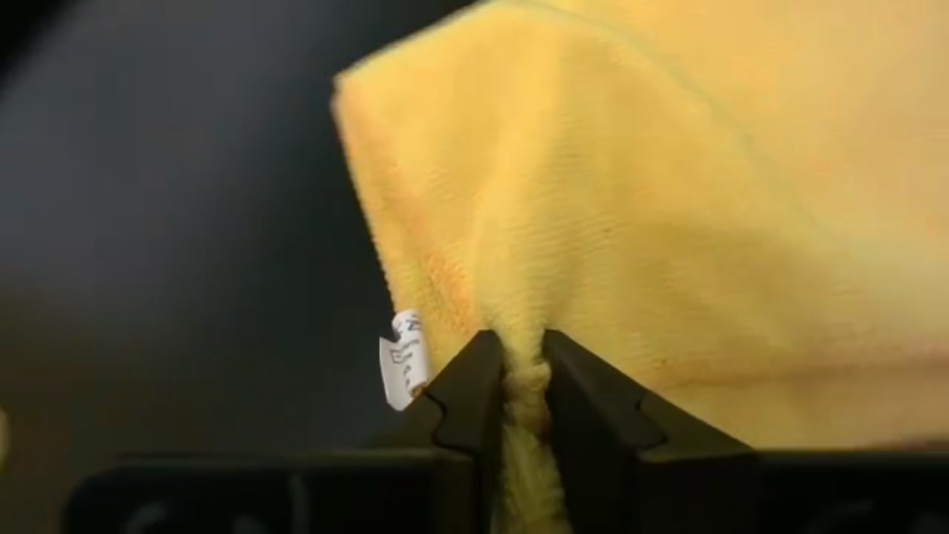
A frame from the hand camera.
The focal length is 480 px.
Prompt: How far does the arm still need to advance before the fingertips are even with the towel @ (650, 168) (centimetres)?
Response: Roughly 2.5 cm

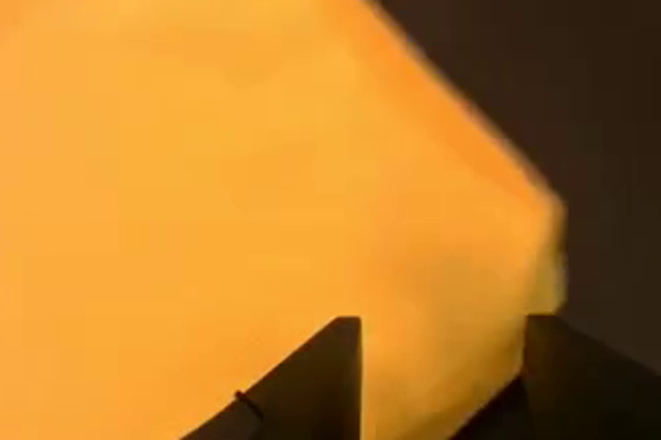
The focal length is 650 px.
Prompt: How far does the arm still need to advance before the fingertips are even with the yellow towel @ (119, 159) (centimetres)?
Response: Roughly 6.5 cm

